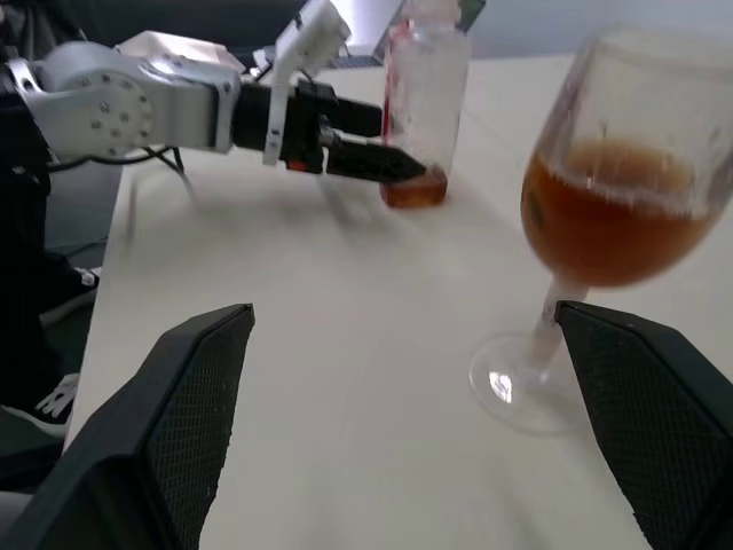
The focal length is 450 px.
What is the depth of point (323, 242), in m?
0.332
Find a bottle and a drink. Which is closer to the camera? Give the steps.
Bottle: at (428, 52), depth ≈ 30.4 cm
Drink: at (607, 218), depth ≈ 15.0 cm
Comparison: 15.0 < 30.4
Closer: drink
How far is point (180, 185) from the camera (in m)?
0.387
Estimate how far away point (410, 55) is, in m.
0.308
